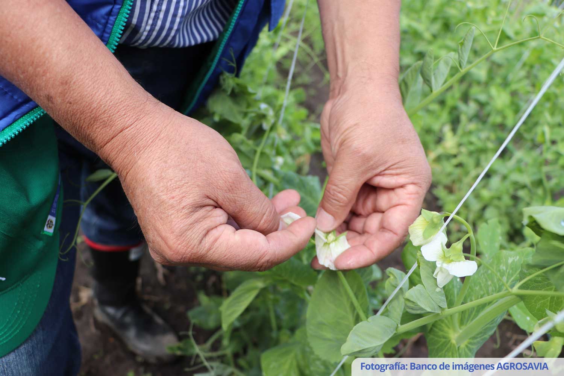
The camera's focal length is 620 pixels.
What is the depth value of the black rubber boot? (in centimeters) Round it.
about 119 centimeters
